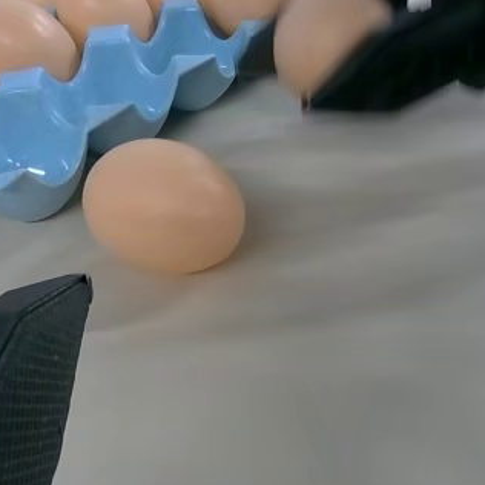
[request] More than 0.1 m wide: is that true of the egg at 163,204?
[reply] No.
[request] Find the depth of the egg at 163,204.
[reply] 17.4 cm.
